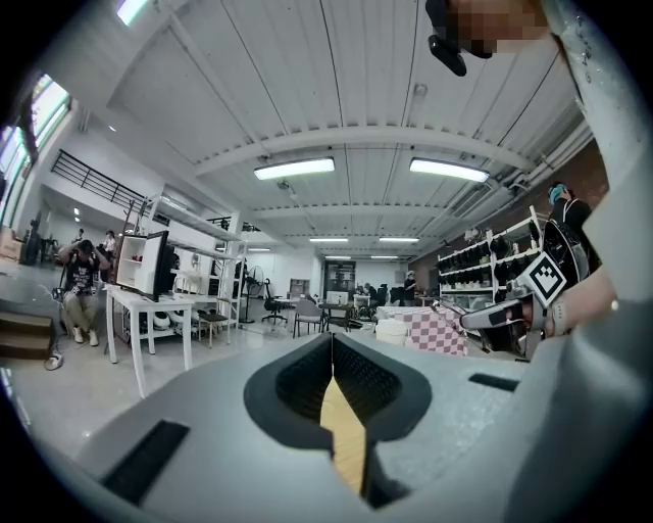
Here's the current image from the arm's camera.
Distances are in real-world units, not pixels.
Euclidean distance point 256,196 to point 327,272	3.05 m
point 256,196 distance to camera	3.23 m
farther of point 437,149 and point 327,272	Point 327,272
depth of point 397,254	4.66 m
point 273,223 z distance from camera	4.49 m
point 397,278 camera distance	4.73 m
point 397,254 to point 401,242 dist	0.42 m
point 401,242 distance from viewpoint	4.66 m
